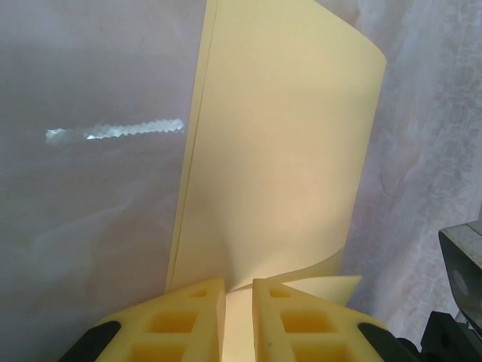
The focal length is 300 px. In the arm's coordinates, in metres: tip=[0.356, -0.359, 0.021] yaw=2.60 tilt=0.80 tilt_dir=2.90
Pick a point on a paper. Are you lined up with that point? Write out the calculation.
Paper: pixel (288, 78)
Going straight down, the gripper lands at: (227, 285)
Error right in the image ≈ 0.027 m
Error up in the image ≈ 0.066 m
Image right, in the arm's axes = (cos(yaw), sin(yaw)) = (cos(2.60), sin(2.60)) = (-0.857, 0.516)
Image up, in the arm's axes = (-sin(yaw), cos(yaw)) = (-0.516, -0.857)
Move = error right * image right + error up * image up = 0.027 * (-0.857, 0.516) + 0.066 * (-0.516, -0.857) = (-0.057, -0.043) m
Target = tip + move = (0.356, -0.359) + (-0.057, -0.043) = (0.299, -0.402) m
Distance to move = sqrt((-0.057)^2 + (-0.043)^2) = 0.071 m
Lined up (within 0.02 m)? 0.071 >= 0.02, so no
